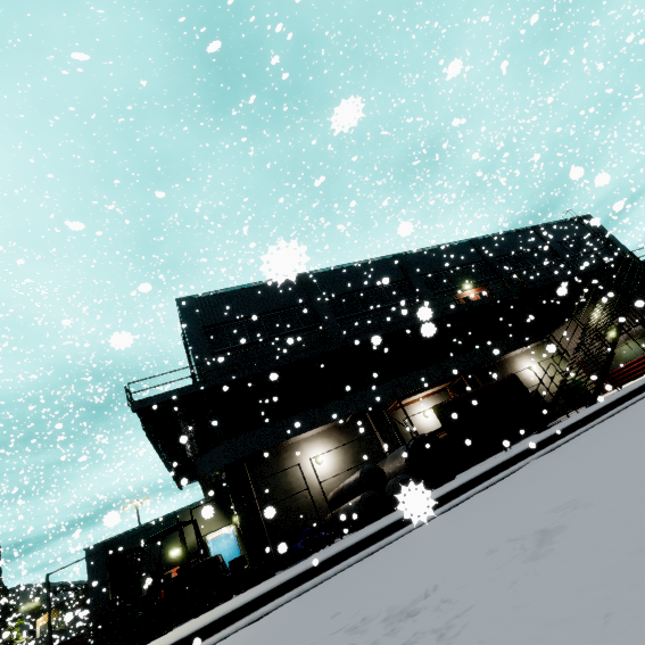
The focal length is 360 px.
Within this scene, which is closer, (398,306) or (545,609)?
(545,609)

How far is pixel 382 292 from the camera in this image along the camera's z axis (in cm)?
2614

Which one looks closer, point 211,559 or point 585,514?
point 585,514

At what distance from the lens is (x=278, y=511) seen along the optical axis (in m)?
17.1

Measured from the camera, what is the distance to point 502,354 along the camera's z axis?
23.3 metres

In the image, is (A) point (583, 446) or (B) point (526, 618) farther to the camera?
(A) point (583, 446)

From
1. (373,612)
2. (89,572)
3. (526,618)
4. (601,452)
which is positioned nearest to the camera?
(526,618)

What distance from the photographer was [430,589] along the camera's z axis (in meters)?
2.88

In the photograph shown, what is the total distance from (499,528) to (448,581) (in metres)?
1.19

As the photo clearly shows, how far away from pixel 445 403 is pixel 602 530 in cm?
1017

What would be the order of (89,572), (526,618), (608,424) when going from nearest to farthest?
(526,618) → (608,424) → (89,572)

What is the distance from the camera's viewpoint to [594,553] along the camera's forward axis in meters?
2.06

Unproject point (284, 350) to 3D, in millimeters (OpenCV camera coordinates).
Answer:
(-1041, 769, 10051)

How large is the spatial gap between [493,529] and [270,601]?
14.1ft

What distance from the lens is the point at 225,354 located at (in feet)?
68.6

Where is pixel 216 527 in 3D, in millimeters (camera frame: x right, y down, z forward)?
(-6640, 12787, 23107)

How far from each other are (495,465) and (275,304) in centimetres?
1735

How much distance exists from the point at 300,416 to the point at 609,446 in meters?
14.4

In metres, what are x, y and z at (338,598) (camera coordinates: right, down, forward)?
(0.18, 3.13, 4.21)

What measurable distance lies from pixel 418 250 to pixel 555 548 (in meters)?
28.3

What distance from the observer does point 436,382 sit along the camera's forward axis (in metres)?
20.4

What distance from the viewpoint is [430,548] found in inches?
174

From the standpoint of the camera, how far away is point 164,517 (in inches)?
898
